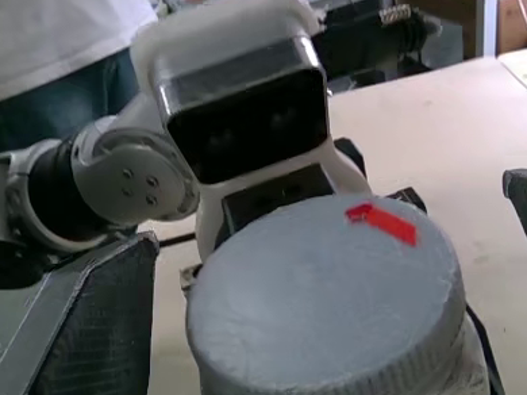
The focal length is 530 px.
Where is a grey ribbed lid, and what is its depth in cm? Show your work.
Position in the image: (323, 319)
Opposite edges: (195, 356), (458, 268)
Size in the image = sqrt((458 - 195)^2 + (356 - 268)^2) = 277 px
Real size: about 4.6 cm
Distance = focal length * real size / size in the image = 530 * 4.6 / 277 = 8.8 cm
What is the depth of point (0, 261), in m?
0.299
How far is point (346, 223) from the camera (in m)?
0.098
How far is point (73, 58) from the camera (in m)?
0.964
